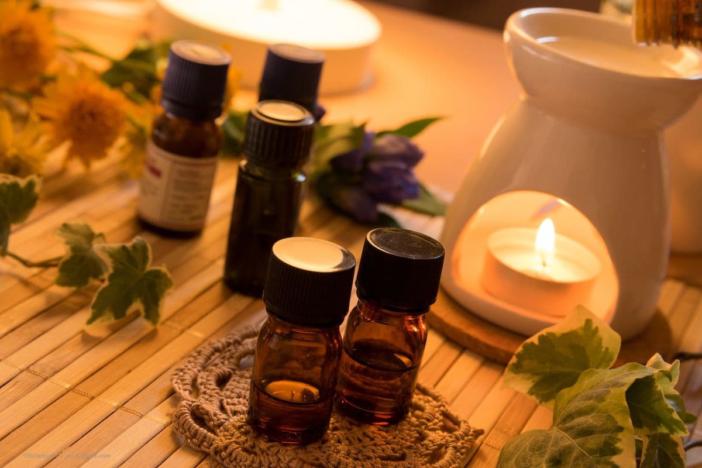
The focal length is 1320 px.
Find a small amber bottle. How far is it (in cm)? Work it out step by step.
Pixel: (300, 340)
Edges: (284, 442), (316, 238)
Size in the image = sqrt((316 - 284)^2 + (442 - 238)^2) = 206 px
Physical size ≈ 5.7 cm
Distance from the camera = focal length * physical size / size in the image = 1320 * 5.7 / 206 = 36.5 cm
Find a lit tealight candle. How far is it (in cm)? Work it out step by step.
Pixel: (539, 268)
Edges: (485, 259), (594, 280)
Size in the image = sqrt((594 - 485)^2 + (280 - 259)^2) = 111 px
Physical size ≈ 3.8 cm
Distance from the camera = focal length * physical size / size in the image = 1320 * 3.8 / 111 = 45.2 cm
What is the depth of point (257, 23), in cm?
64.2
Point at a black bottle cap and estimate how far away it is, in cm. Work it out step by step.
Pixel: (309, 281)
Edges: (270, 258), (348, 305)
Size in the image = sqrt((348 - 270)^2 + (305 - 258)^2) = 91 px
Physical size ≈ 2.4 cm
Distance from the camera = focal length * physical size / size in the image = 1320 * 2.4 / 91 = 34.8 cm
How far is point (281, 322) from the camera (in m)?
0.36
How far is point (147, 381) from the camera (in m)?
0.40
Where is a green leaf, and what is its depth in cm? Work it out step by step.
Pixel: (561, 355)
Edges: (506, 386), (611, 328)
Size in the image = sqrt((611 - 506)^2 + (386 - 328)^2) = 120 px
Physical size ≈ 3.5 cm
Distance from the camera = focal length * physical size / size in the image = 1320 * 3.5 / 120 = 38.5 cm
